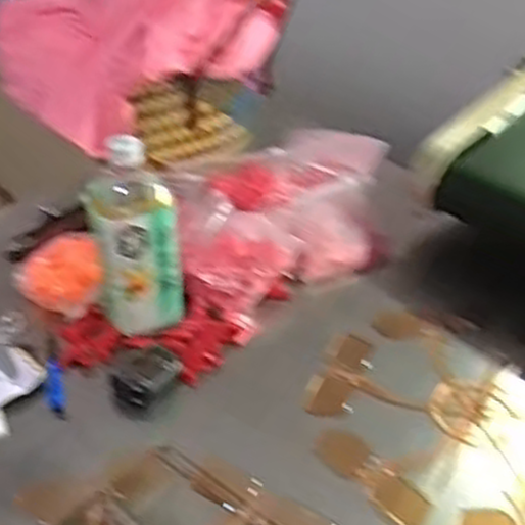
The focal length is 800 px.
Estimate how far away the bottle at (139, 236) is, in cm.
84.8
